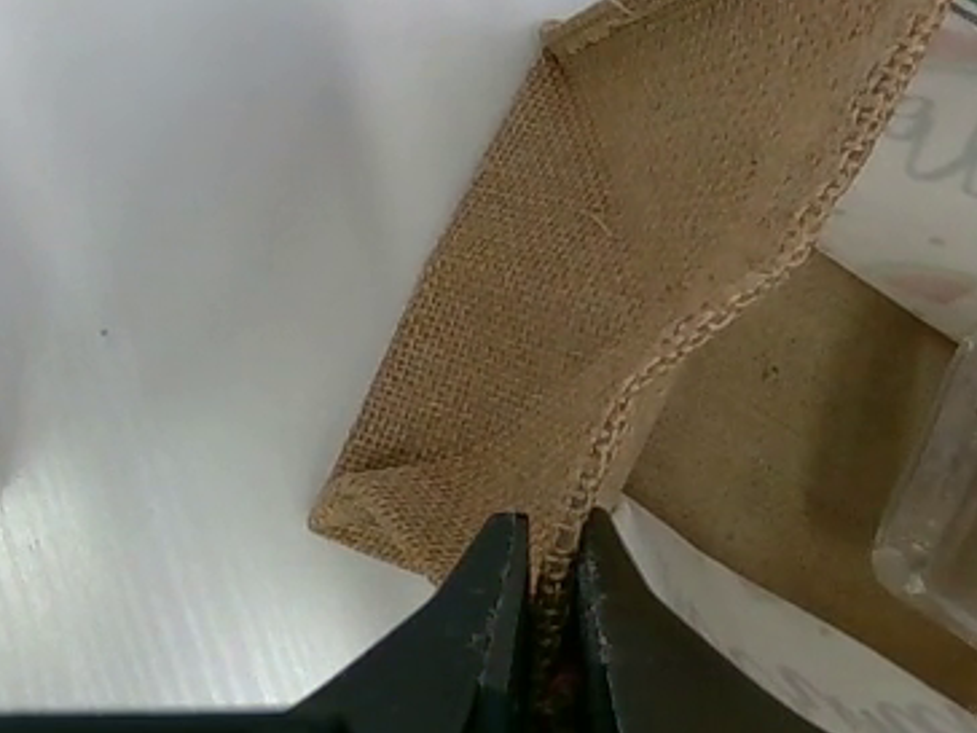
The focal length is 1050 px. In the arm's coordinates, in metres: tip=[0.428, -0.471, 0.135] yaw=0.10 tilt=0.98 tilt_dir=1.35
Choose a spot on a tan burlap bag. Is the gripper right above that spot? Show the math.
Tan burlap bag: pixel (691, 92)
Spot straight below the gripper: (375, 504)
Offset right in the image ≈ 0.042 m
Offset up in the image ≈ 0.078 m
Image right, in the arm's axes = (cos(yaw), sin(yaw)) = (cos(0.10), sin(0.10)) = (0.995, 0.100)
Image up, in the arm's axes = (-sin(yaw), cos(yaw)) = (-0.100, 0.995)
Move = offset right * image right + offset up * image up = 0.042 * (0.995, 0.100) + 0.078 * (-0.100, 0.995) = (0.034, 0.082) m
New position = tip + move = (0.428, -0.471) + (0.034, 0.082) = (0.462, -0.389) m
Distance to move = sqrt(0.034^2 + 0.082^2) = 0.089 m
Lined up (within 0.02 m)? 0.089 >= 0.02, so no
